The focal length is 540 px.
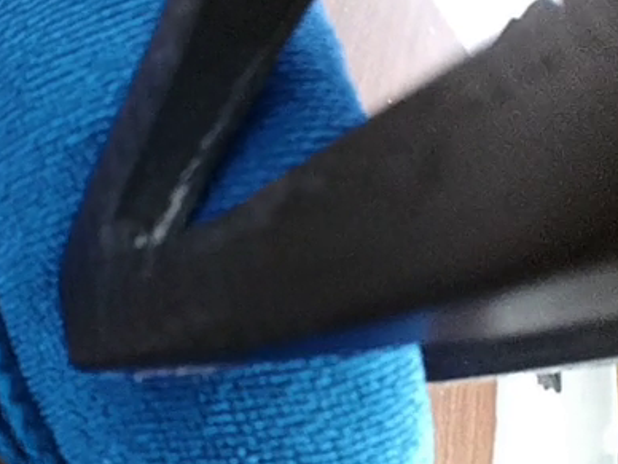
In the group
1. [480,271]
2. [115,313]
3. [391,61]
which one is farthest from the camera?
[391,61]

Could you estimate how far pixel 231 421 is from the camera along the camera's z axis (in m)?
0.053

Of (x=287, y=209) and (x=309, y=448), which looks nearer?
(x=287, y=209)

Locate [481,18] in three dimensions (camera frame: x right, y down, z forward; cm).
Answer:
(17.1, -21.0, 48.2)

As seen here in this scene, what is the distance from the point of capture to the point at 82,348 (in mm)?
50

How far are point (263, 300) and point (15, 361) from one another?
0.050 meters

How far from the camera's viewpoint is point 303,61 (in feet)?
0.186

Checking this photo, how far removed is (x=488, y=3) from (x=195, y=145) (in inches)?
19.89

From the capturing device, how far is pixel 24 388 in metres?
0.063

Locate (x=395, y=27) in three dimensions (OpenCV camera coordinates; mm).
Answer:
(54, -124, 308)

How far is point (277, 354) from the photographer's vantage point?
0.035m

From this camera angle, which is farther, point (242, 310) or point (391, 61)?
point (391, 61)

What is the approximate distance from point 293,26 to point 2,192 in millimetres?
37

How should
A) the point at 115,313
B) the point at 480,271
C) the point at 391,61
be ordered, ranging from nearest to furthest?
the point at 480,271
the point at 115,313
the point at 391,61

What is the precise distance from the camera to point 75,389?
0.183 feet

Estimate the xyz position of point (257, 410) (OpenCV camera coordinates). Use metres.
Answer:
(-0.005, 0.018, 0.053)

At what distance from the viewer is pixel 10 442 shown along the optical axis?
0.066 meters

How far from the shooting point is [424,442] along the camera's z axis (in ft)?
0.215

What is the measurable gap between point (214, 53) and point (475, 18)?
1.676ft

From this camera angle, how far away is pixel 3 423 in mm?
67

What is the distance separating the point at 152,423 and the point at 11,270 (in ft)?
0.079

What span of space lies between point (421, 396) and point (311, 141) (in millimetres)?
35
